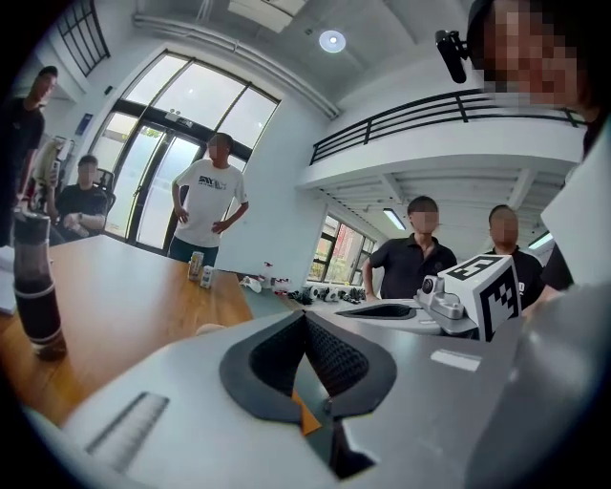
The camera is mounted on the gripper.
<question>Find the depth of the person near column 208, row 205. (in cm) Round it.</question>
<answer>around 102 centimetres</answer>
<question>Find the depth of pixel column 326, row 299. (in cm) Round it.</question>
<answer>around 366 centimetres</answer>
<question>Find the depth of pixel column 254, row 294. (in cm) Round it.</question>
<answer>around 259 centimetres</answer>
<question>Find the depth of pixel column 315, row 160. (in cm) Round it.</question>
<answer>around 312 centimetres</answer>
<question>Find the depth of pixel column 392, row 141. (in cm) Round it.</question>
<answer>around 154 centimetres</answer>
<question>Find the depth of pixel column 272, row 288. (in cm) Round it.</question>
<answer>around 312 centimetres</answer>
